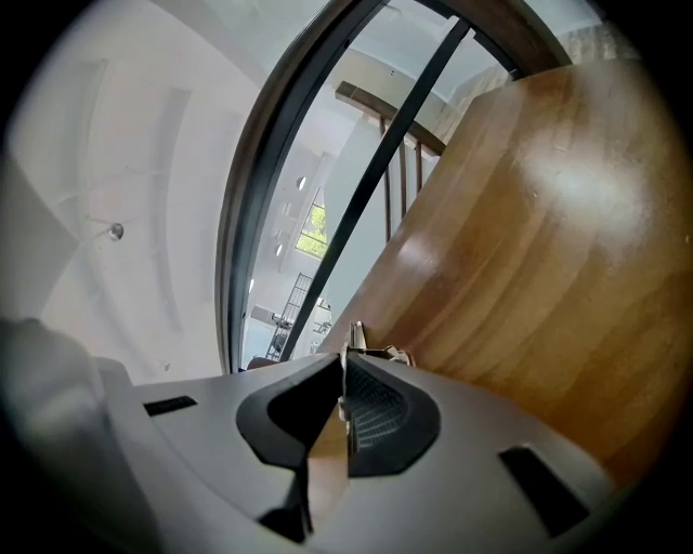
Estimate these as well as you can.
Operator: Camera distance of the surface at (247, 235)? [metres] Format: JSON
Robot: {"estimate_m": 0.30}
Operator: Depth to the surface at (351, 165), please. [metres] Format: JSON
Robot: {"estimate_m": 1.49}
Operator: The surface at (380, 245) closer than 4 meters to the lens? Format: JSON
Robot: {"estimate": true}
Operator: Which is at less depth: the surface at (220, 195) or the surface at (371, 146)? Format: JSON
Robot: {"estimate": "surface at (371, 146)"}
